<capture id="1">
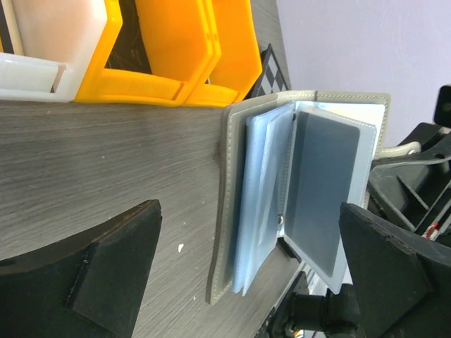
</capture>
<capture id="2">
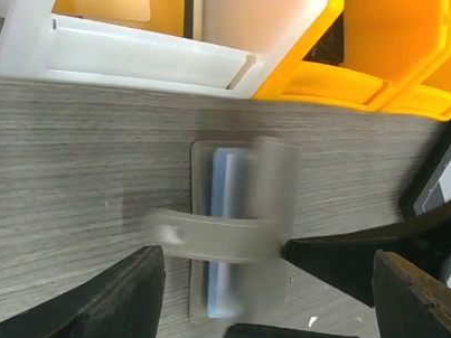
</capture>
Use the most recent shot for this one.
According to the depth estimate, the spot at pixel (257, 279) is 11 in from the camera.
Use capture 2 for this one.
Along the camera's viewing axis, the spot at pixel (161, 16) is 10 in out.
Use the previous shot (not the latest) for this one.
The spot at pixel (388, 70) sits 26 in from the camera.
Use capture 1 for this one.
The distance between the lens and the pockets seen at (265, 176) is 6 in.
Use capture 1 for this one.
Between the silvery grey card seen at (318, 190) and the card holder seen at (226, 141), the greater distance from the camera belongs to the silvery grey card.
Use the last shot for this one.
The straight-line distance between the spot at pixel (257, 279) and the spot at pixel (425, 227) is 4 in.
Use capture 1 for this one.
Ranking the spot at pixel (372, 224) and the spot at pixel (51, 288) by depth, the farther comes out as the spot at pixel (372, 224).
